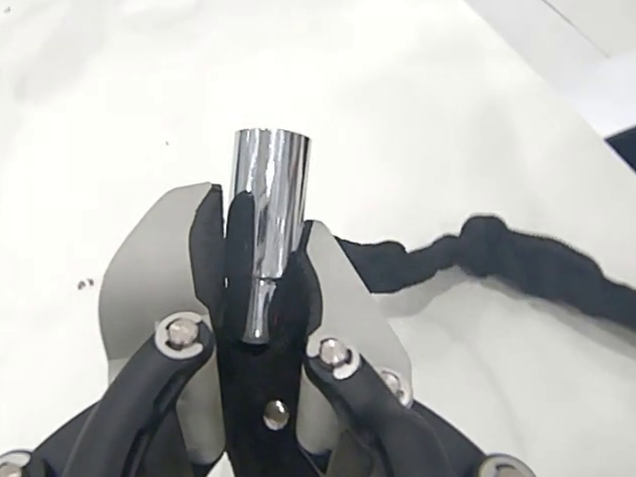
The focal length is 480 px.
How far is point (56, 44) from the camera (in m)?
0.403
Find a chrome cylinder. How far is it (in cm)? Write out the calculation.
Pixel: (270, 160)
Opposite edges: (255, 342), (273, 131)
Size in the image = √((273 − 255)² + (342 − 131)²) = 212 px
Physical size ≈ 4.9 cm
Distance from the camera = focal length × physical size ÷ size in the image = 480 × 4.9 ÷ 212 = 11.1 cm
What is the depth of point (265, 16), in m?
0.372
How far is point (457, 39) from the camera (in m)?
0.317
